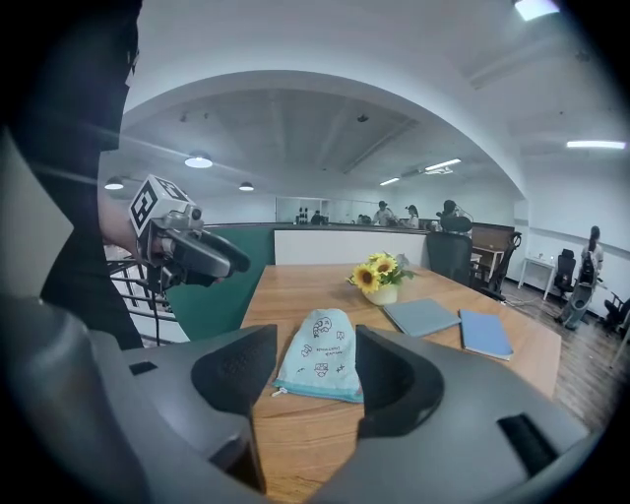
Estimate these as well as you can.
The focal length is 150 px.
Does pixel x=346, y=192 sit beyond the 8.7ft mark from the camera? Yes.
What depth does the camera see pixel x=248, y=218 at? It's about 13.7ft away.
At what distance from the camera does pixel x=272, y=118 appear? It's 7.1ft away.
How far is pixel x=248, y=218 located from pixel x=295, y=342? approx 14.9ft
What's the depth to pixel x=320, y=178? It's 14.2ft away.
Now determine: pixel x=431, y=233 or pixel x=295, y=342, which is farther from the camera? Pixel x=431, y=233 is the more distant one.
